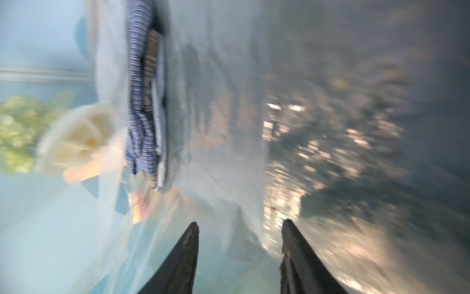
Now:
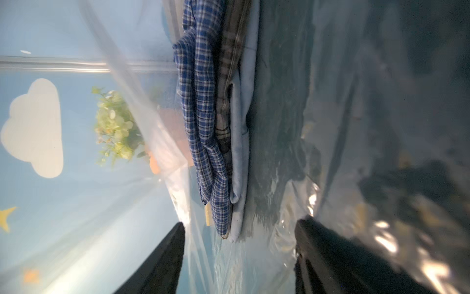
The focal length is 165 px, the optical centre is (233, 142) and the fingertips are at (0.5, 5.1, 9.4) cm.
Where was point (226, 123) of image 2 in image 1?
[149, 102]
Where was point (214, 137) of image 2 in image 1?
[143, 110]
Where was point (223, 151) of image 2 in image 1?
[149, 119]
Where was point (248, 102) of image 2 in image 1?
[162, 91]
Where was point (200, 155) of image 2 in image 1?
[135, 119]
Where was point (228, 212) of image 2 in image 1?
[155, 159]
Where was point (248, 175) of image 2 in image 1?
[167, 135]
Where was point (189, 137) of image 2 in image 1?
[128, 108]
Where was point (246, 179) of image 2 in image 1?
[165, 138]
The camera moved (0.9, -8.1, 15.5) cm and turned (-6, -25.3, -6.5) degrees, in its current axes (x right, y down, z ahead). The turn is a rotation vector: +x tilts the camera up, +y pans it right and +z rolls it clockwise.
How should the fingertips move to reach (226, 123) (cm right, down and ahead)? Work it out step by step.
Same point in image 1: (149, 102)
Lens distortion: small, but non-square pixels can throw off triangulation
Depth by eye: about 14.5 cm
Right of the camera = (x - centre x) * depth / focal length = (226 - 233) * 14.5 / 165 = -0.6 cm
Down from the camera = (y - centre y) * depth / focal length = (123 - 142) * 14.5 / 165 = -1.7 cm
From the fingertips = (right, down, depth) - fingertips = (-0.6, -1.7, 14.5) - (0.5, 5.1, 9.4) = (-1.1, -6.8, 5.1) cm
Would the fingertips close on that exact spot? no
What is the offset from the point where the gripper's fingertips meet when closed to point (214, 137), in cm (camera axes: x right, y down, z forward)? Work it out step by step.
Same point in image 1: (143, 110)
Lens distortion: small, but non-square pixels can throw off triangulation
Depth by eye: about 14.7 cm
Right of the camera = (x - centre x) * depth / focal length = (214 - 233) * 14.7 / 165 = -1.7 cm
Down from the camera = (y - centre y) * depth / focal length = (137 - 142) * 14.7 / 165 = -0.4 cm
From the fingertips = (right, down, depth) - fingertips = (-1.7, -0.4, 14.7) - (0.5, 5.1, 9.4) = (-2.2, -5.5, 5.3) cm
Would the fingertips close on that exact spot? no
